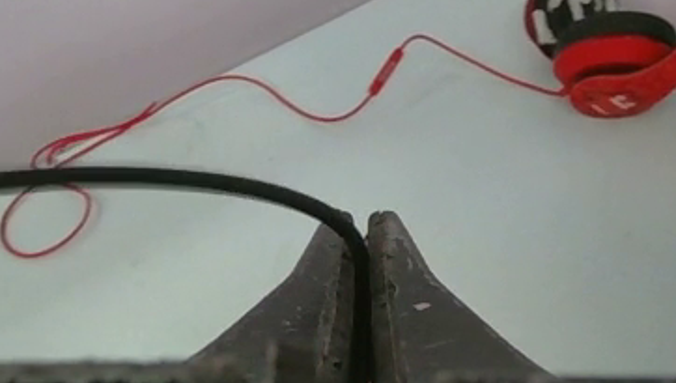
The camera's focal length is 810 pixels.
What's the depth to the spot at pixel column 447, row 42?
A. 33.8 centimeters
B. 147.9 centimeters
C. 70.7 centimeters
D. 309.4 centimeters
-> C.
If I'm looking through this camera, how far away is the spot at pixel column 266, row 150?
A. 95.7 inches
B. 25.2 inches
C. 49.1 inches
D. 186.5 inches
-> B.
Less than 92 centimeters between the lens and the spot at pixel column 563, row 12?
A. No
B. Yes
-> B.
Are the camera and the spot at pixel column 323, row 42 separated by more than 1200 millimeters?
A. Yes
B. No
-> B.
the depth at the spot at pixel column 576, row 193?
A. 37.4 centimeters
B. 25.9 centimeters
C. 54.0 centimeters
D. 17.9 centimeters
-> C.
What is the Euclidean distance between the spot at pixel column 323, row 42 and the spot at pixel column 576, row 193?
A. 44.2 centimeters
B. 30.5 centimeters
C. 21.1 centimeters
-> B.
